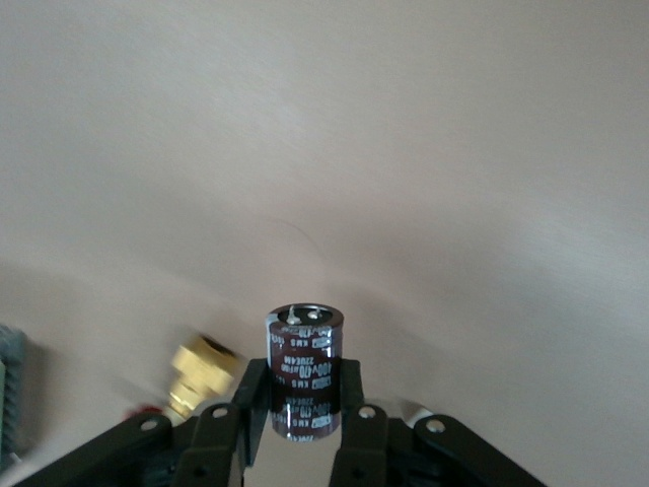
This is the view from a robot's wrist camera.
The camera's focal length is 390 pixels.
<question>Estimate the distance from the camera to the capacitor near (301, 351).</question>
<answer>Approx. 14 cm</answer>
<question>Measure the capacitor near (301, 351) for me, longest side.</question>
<answer>Approx. 5 cm</answer>
<question>Tell me if the capacitor near (301, 351) is wider than 4 cm. Return a boolean.</question>
<answer>False</answer>
